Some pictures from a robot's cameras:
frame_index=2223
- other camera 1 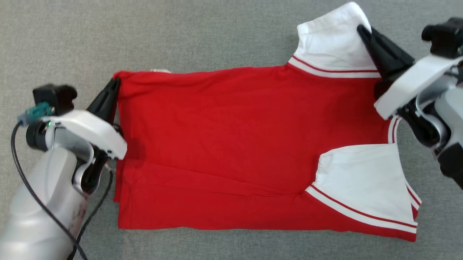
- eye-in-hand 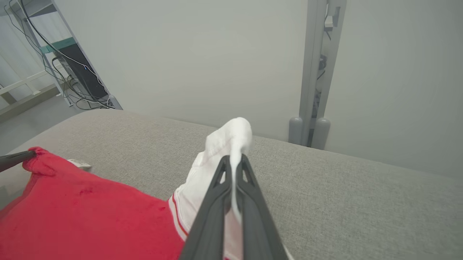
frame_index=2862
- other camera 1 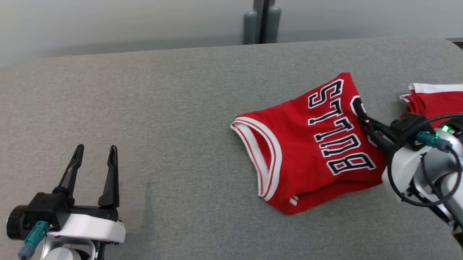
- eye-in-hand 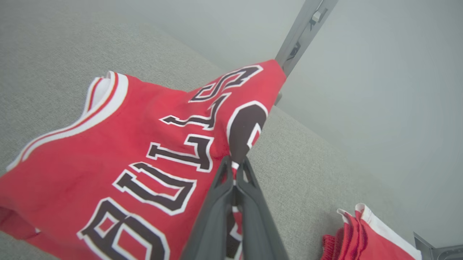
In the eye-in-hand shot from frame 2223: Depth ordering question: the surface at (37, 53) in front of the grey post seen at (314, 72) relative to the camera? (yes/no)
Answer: no
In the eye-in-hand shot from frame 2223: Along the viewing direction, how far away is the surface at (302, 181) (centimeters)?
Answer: 21.4 centimeters
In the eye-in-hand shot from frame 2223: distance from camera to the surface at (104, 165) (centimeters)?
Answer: 28.9 centimeters
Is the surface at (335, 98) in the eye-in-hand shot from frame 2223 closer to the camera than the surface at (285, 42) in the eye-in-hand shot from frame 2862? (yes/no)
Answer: yes
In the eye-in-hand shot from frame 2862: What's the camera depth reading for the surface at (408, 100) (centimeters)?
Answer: 46.8 centimeters
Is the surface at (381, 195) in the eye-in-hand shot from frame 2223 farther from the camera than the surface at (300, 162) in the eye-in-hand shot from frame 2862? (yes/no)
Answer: no
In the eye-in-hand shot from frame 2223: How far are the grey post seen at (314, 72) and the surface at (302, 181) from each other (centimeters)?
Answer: 33.3 centimeters
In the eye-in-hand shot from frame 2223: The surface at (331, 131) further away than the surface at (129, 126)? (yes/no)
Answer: yes
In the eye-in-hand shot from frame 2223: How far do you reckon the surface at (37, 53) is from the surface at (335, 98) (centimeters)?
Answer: 196.7 centimeters
